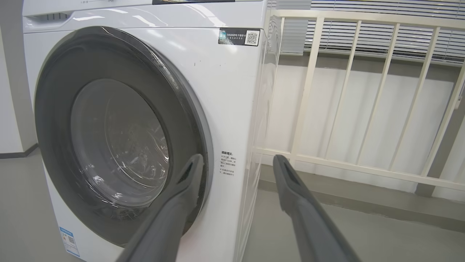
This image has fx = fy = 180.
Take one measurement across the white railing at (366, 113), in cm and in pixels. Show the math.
Physical size ~ 89.7 cm
Opposite edges: (360, 172), (378, 13)
Size in pixels = sqrt((378 - 360)**2 + (172 - 13)**2) = 160 px
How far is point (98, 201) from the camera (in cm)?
45.4
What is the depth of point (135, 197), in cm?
46.5
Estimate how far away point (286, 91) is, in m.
1.224
